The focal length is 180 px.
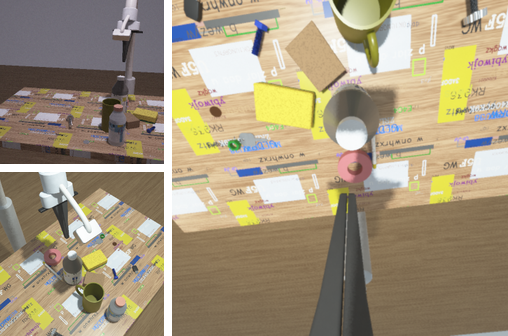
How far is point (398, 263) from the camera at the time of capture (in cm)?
207.3

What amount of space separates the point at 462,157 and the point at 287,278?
8.416 feet

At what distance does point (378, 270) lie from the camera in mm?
2153

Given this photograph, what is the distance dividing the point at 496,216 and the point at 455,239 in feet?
1.531

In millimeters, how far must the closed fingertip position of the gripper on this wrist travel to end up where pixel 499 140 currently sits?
389

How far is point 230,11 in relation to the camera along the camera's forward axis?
0.883 ft

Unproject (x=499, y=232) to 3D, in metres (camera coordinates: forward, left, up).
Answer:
(1.756, -1.728, -0.693)

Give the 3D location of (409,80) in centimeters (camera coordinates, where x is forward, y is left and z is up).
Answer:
(29.5, -12.1, 15.1)

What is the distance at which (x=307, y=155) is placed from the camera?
0.375 metres

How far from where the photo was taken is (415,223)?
174.4 cm

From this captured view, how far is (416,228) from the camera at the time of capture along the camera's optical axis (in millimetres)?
1777

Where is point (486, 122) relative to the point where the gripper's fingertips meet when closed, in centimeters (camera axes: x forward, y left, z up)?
(18.8, -27.9, 11.0)

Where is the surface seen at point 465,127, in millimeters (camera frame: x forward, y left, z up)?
(327, -248, 81)

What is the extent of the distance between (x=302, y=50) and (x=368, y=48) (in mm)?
95

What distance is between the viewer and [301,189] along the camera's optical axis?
419 mm

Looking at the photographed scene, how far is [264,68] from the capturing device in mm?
302

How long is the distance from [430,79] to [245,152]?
378 millimetres

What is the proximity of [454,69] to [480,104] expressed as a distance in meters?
0.086

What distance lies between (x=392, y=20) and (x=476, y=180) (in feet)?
1.204

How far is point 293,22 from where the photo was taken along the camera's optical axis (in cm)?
27.0
